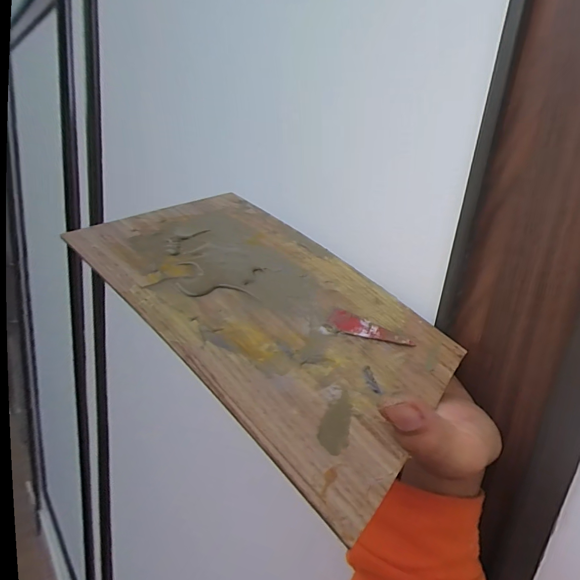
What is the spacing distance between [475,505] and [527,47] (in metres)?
0.280

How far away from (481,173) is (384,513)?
0.227m

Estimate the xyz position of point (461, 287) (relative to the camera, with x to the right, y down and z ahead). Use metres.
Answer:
(0.120, -0.002, 0.269)

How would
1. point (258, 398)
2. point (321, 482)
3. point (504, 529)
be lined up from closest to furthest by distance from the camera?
point (321, 482) < point (258, 398) < point (504, 529)

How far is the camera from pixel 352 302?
0.266 meters

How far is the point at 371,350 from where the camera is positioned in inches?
9.24

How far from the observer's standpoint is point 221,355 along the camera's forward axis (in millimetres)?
206

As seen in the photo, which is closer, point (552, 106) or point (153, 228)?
point (552, 106)

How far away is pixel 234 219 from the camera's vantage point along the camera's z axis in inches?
12.41

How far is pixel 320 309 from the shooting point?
25.1cm

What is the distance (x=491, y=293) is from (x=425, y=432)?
0.124 metres

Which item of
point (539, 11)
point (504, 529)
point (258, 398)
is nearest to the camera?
point (258, 398)

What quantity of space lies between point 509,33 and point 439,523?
0.297m

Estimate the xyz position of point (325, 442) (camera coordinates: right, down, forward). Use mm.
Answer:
(17, 73, 184)

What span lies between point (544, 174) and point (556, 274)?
2.36 inches

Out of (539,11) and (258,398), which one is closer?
(258,398)

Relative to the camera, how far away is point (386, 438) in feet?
0.638

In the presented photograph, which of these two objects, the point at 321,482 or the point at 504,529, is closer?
the point at 321,482

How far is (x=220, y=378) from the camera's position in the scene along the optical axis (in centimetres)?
19.4

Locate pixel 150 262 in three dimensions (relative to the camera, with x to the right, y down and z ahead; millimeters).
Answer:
(-90, -18, 248)

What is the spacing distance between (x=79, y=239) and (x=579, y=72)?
0.301 m

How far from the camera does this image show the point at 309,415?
19.3cm

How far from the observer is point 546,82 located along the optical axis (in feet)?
0.725
